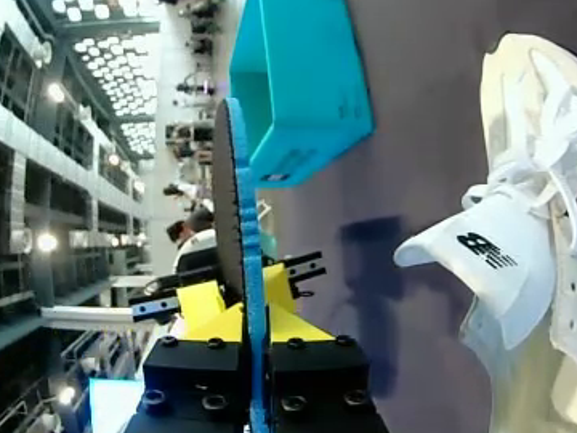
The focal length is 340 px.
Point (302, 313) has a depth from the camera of 30.4 inches.
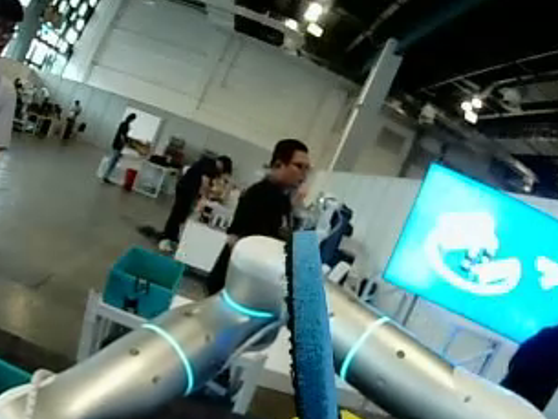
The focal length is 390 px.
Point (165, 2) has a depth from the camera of 304.4 inches.
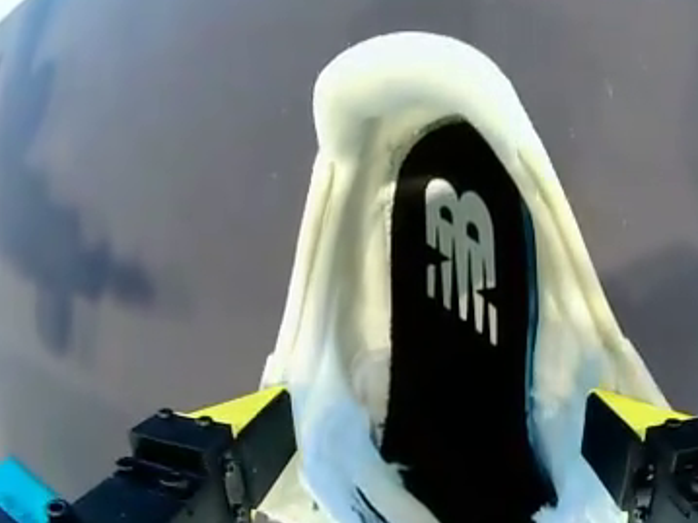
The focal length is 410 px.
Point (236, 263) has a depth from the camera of 8.8 inches.
